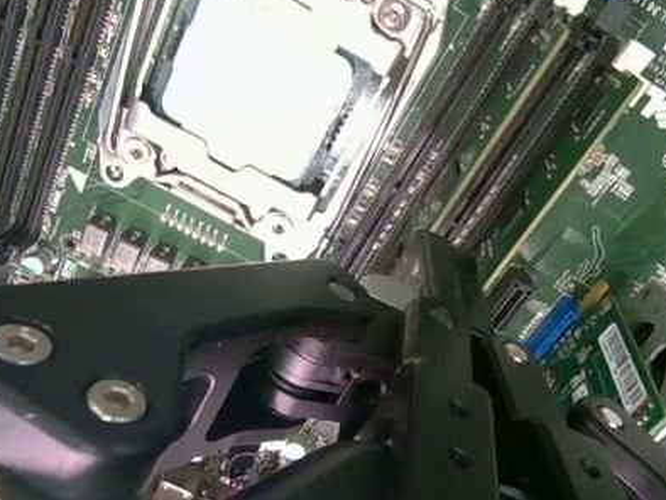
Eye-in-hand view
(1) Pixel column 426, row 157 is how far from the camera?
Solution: 19.4 centimeters
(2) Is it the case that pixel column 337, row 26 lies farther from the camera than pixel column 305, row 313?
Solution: Yes
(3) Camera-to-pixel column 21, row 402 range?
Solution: 6.8 centimeters
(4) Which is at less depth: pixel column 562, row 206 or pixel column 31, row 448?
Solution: Pixel column 31, row 448
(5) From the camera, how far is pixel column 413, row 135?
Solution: 19.2 centimeters
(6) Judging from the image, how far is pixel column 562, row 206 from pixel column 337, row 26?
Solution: 8.2 centimeters
